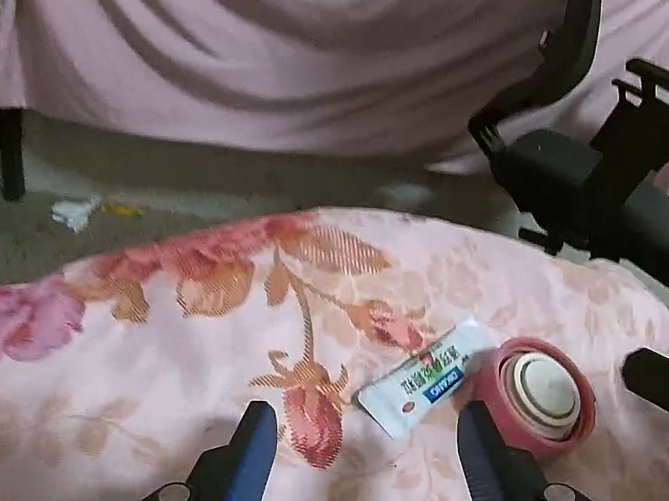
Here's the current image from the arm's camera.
<question>Using column numbers that increase to the right, is the column of the pink screw cap seen at (538, 400) the smaller number compared with the small white sachet seen at (418, 386)?</question>
<answer>No.</answer>
<question>If this photo were rotated 180 degrees, would the pink screw cap seen at (538, 400) end up to the right or left of the small white sachet seen at (418, 386)?</question>
<answer>Left.</answer>
